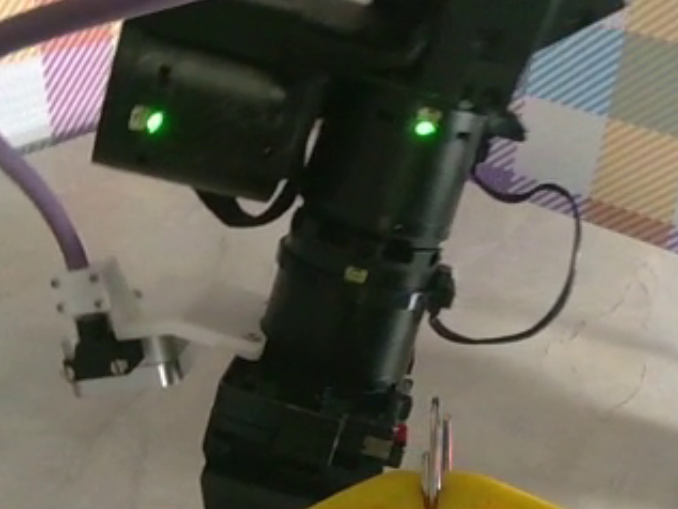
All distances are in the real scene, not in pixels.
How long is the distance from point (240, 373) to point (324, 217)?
6.0 cm

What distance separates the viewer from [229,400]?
0.917ft

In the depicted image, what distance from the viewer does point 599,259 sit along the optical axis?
0.705m

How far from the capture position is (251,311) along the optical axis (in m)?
0.614

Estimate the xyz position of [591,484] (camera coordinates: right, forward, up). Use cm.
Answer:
(14.7, 48.2, -13.3)

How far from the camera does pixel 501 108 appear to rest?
9.83 inches

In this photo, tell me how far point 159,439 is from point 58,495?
0.062 metres

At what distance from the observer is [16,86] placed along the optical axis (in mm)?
823

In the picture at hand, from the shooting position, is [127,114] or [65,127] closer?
[127,114]

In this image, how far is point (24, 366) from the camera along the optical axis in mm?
550

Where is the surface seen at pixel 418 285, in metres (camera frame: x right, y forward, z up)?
(0.027, 0.282, -0.010)

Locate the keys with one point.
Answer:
(437, 441)

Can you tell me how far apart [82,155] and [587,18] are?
66.6 cm

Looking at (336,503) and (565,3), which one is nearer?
(336,503)

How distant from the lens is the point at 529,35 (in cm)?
23.5

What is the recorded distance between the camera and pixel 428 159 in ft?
0.851

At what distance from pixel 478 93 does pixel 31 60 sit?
68.6 centimetres

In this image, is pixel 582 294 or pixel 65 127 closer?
pixel 582 294
